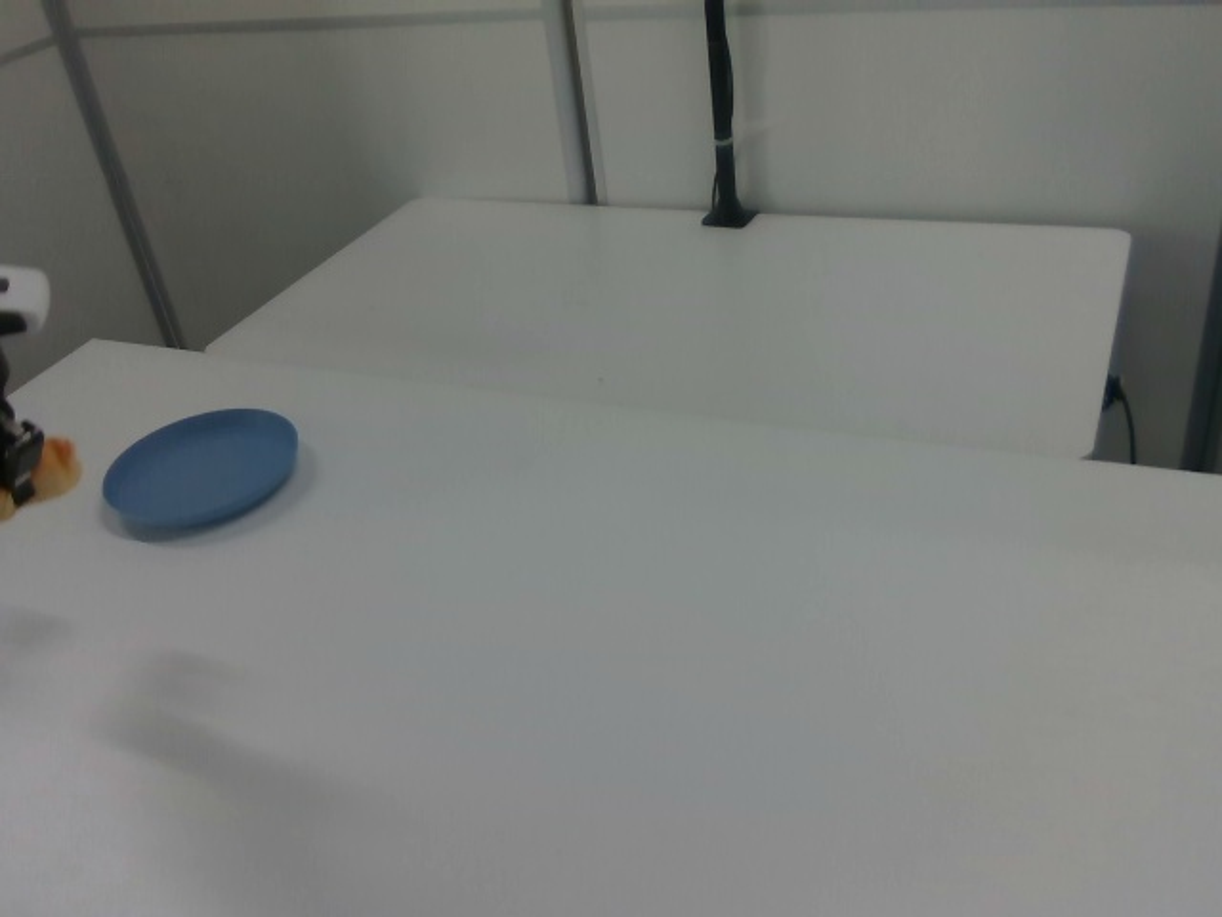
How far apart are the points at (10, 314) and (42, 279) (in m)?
0.053
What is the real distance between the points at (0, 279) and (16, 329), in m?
0.046
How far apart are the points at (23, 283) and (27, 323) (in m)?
0.039
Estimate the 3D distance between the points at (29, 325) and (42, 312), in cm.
1.6
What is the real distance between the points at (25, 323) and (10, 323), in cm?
1.1
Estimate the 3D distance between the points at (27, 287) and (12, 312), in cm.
3.1
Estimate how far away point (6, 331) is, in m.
0.930
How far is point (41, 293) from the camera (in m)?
0.945
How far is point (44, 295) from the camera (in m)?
0.951
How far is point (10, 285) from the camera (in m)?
0.939
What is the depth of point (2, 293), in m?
0.928
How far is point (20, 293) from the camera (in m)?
0.934
